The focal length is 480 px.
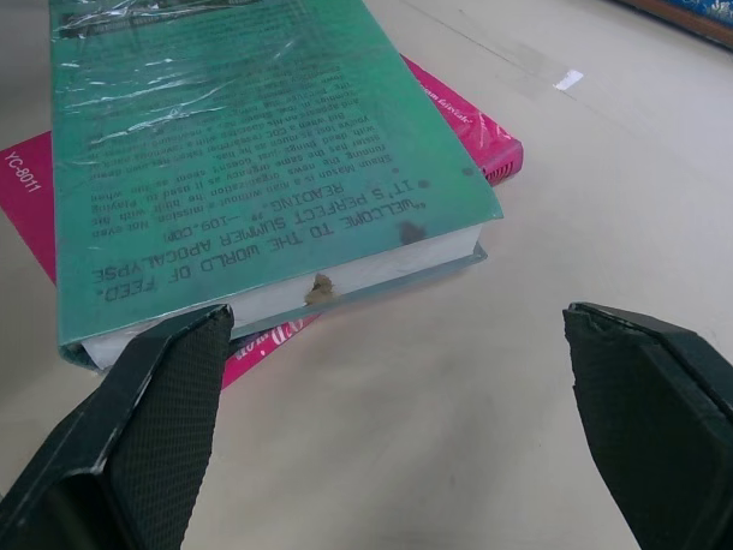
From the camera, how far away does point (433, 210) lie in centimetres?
17.2

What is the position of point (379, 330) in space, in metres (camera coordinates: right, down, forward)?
(0.005, 0.022, 0.187)

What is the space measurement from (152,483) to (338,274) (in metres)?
0.105

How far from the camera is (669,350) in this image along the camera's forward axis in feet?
0.239

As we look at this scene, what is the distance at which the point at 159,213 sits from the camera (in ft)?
0.527

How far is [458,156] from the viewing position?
0.187 meters

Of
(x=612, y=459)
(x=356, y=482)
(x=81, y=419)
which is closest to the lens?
(x=81, y=419)

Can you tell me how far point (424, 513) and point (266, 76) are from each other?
0.181m

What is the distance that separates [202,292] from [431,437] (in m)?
0.092

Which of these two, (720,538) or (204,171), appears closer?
(720,538)

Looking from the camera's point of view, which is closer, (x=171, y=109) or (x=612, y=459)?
(x=612, y=459)

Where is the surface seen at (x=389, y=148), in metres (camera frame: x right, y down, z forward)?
(0.009, -0.050, 0.186)

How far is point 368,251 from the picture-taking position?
16.1 cm

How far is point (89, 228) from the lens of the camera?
6.14 inches

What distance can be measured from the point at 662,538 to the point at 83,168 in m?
0.194

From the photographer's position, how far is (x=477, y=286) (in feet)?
0.653

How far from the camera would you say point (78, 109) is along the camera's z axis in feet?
0.614

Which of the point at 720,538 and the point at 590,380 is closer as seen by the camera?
the point at 720,538

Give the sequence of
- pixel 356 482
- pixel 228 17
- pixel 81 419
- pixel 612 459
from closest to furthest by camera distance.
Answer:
1. pixel 81 419
2. pixel 612 459
3. pixel 356 482
4. pixel 228 17

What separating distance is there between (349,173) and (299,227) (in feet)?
0.101

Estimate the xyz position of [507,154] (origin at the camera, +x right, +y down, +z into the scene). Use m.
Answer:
(0.065, -0.056, 0.221)

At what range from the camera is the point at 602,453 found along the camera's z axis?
0.086m

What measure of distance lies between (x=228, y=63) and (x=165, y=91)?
3.2cm
